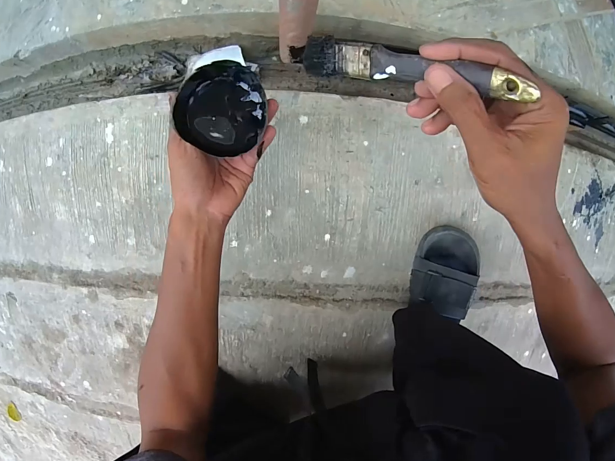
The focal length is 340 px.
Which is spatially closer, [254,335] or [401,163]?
[401,163]

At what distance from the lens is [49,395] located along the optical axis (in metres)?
0.567

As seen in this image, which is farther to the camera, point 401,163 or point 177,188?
point 401,163

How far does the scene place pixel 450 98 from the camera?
0.164 meters

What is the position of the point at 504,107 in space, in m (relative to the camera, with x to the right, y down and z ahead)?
(0.126, -0.080, 0.178)

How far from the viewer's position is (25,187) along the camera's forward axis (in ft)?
1.446

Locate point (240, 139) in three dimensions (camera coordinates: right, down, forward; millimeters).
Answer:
(-61, -84, 297)

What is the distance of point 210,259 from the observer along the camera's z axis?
0.308 meters

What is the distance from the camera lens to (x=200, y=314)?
0.301 meters

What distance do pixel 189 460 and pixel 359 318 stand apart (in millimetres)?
366

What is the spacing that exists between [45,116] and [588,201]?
3.393 feet

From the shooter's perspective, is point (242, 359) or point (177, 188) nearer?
point (177, 188)

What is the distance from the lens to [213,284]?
31.3 cm

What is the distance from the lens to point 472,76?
15.9 cm

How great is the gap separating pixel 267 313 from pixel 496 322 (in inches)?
17.35

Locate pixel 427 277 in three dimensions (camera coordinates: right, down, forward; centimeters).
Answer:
(18.1, 6.9, 48.3)

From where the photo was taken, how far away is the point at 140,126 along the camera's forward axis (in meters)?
0.443

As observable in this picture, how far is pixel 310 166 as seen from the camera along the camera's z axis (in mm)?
477

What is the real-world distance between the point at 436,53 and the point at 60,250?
0.617 meters

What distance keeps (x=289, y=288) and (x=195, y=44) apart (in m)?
0.440

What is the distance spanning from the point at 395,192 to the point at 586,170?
43.9 centimetres
